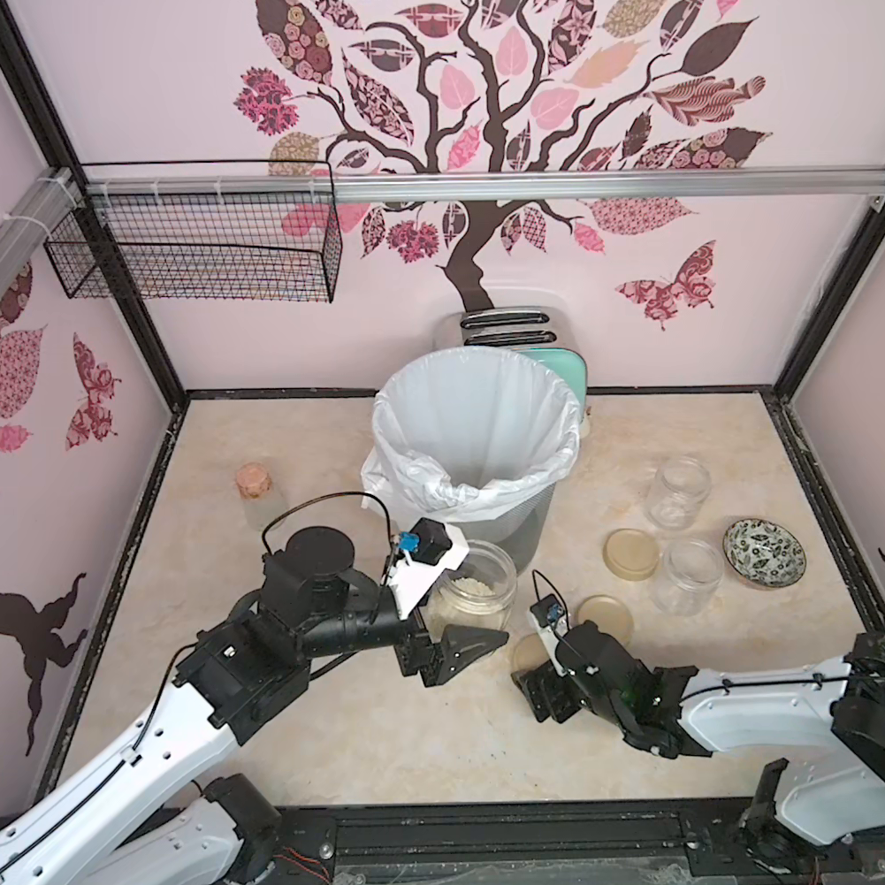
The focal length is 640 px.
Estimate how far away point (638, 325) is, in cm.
118.4
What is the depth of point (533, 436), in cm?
90.5
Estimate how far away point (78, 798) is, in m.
0.437
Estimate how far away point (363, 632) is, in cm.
57.6
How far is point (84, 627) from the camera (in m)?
0.970
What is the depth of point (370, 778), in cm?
81.2
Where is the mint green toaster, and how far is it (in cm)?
(545, 335), 107.6 cm
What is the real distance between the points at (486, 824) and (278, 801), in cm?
25.9
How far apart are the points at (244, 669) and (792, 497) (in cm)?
94.5
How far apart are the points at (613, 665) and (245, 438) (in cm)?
78.4
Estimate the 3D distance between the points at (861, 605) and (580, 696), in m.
0.524
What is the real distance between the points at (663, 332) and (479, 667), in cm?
70.6
